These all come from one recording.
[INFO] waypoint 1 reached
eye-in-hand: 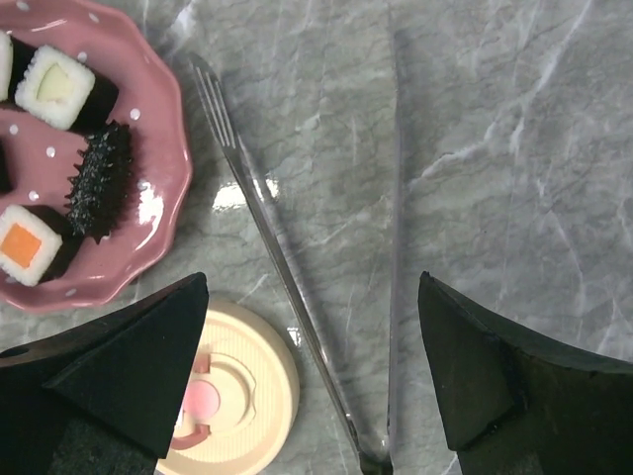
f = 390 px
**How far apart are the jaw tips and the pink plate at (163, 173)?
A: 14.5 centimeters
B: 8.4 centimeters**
A

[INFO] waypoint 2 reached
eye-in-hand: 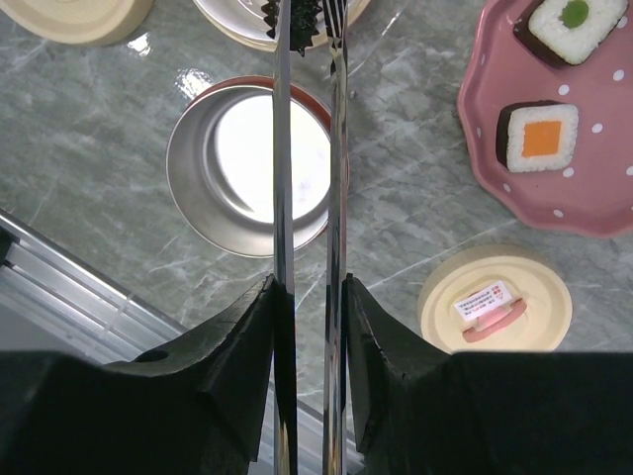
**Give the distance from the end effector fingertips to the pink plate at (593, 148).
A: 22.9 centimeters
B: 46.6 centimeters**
A

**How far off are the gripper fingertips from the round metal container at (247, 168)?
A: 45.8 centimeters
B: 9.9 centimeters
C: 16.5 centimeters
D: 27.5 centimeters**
C

